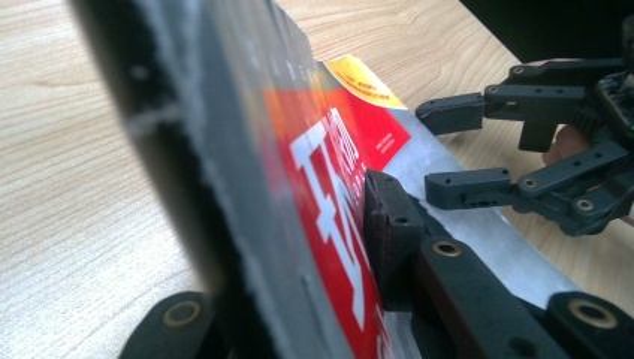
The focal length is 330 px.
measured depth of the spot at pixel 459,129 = 210 mm
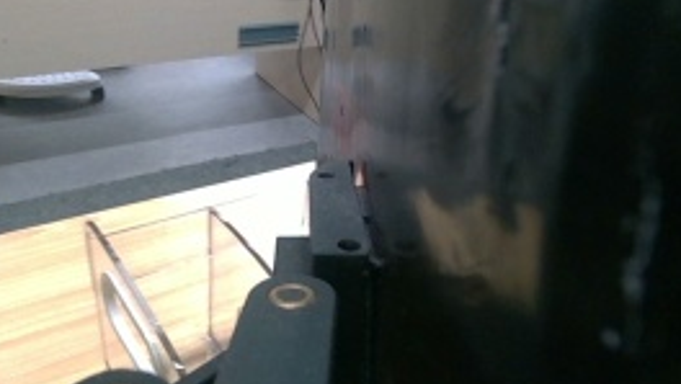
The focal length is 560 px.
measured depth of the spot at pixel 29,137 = 1732 mm
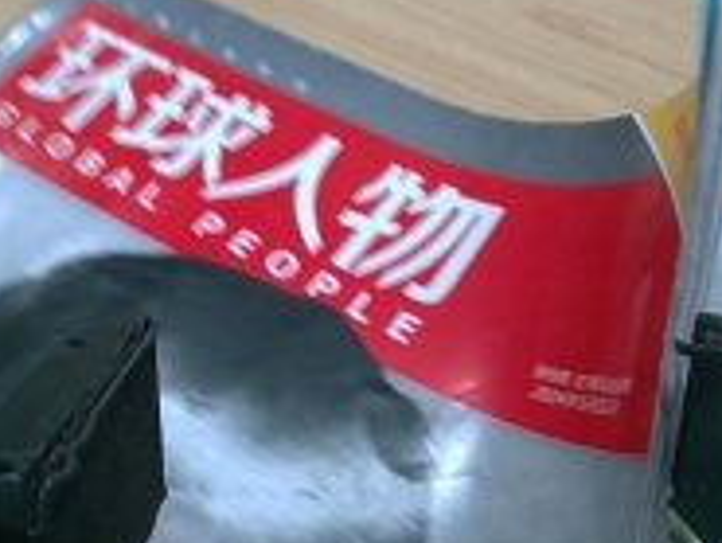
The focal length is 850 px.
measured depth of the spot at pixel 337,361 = 160 mm
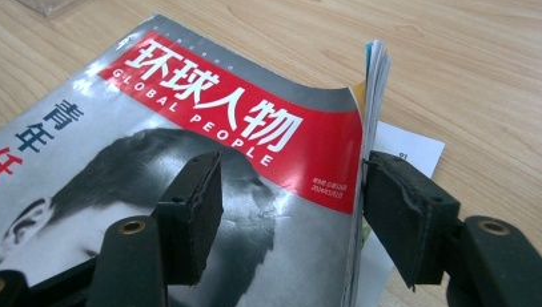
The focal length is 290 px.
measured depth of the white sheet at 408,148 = 159 mm
